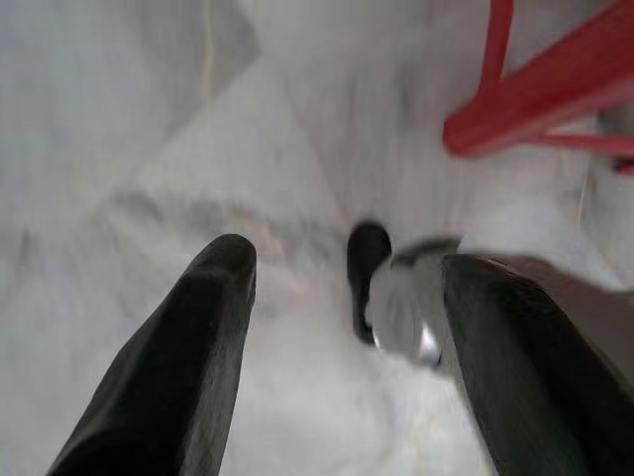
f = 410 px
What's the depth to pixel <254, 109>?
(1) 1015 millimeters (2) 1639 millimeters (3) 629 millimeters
(3) 629 millimeters

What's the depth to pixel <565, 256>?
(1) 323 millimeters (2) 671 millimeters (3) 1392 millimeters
(2) 671 millimeters

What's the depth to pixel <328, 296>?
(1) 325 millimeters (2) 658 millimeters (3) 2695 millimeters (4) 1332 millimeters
(2) 658 millimeters

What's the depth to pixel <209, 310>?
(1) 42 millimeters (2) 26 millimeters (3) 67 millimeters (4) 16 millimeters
(3) 67 millimeters

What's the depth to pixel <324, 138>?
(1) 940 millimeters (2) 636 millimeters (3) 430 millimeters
(2) 636 millimeters

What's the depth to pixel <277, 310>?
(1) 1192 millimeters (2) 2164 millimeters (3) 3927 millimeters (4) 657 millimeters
(4) 657 millimeters

